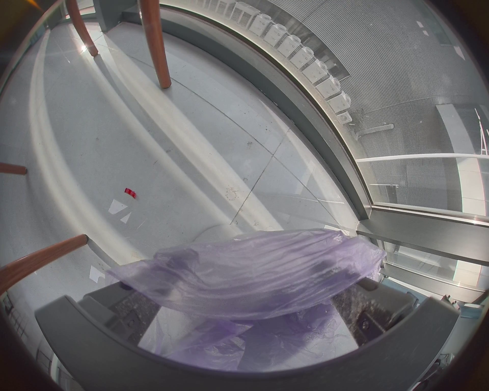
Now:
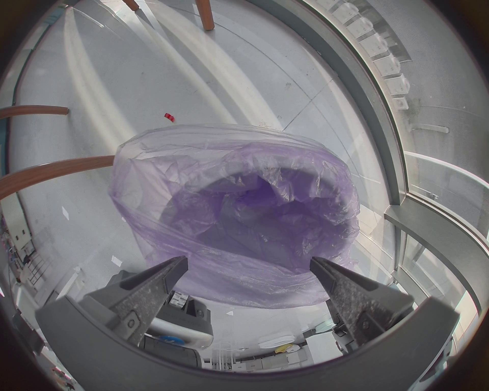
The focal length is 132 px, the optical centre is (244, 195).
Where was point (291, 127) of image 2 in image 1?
[257, 186]
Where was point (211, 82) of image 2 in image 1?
[171, 150]
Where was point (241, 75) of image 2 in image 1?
[202, 140]
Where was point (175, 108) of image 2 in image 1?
[135, 182]
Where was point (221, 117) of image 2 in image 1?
[186, 190]
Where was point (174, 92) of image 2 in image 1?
[132, 163]
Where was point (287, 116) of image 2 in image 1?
[252, 176]
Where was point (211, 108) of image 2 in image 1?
[174, 180]
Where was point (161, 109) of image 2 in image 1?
[120, 183]
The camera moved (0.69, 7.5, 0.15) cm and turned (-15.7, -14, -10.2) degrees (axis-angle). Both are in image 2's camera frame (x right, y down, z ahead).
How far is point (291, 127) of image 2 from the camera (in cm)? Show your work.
Match in image 1: (257, 186)
Lens distortion: too large to triangulate
Depth ≈ 30.3 cm
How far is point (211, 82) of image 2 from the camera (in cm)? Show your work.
Match in image 1: (171, 150)
Lens distortion: too large to triangulate
Depth ≈ 24.2 cm
